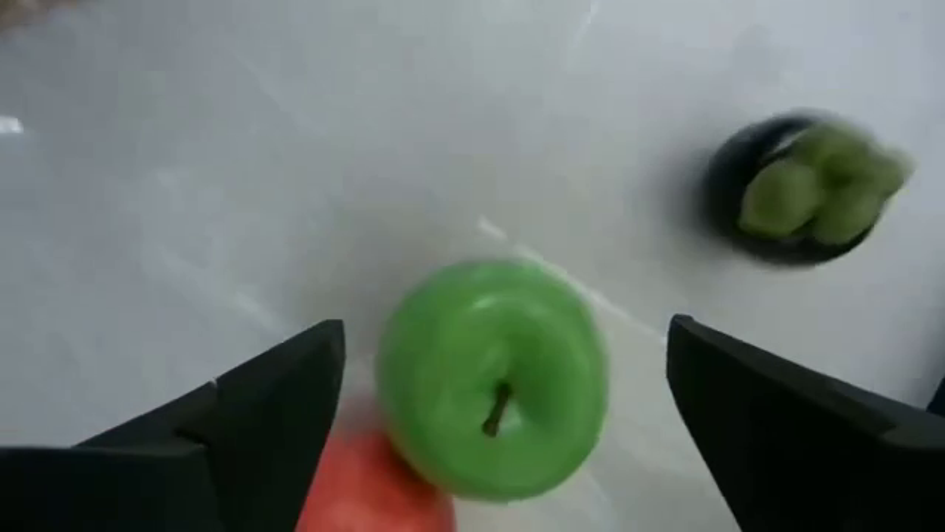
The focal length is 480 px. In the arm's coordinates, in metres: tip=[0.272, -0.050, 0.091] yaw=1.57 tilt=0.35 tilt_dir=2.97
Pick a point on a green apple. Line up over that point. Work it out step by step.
Green apple: pixel (492, 376)
Going straight down, the gripper lands at: (499, 323)
Offset right in the image ≈ -0.003 m
Offset up in the image ≈ -0.016 m
Image right, in the arm's axes = (cos(yaw), sin(yaw)) = (cos(1.57), sin(1.57)) = (0.001, 1.000)
Image up, in the arm's axes = (-sin(yaw), cos(yaw)) = (-1.000, 0.001)
Move = offset right · image right + offset up · image up = -0.003 · (0.001, 1.000) + (-0.016) · (-1.000, 0.001) = (0.016, -0.003) m
New position = tip + move = (0.272, -0.050) + (0.016, -0.003) = (0.288, -0.053) m
Distance to move = √(0.016² + (-0.003)²) = 0.016 m
Lined up before moving (within 0.02 m)? 0.016 < 0.02, so yes
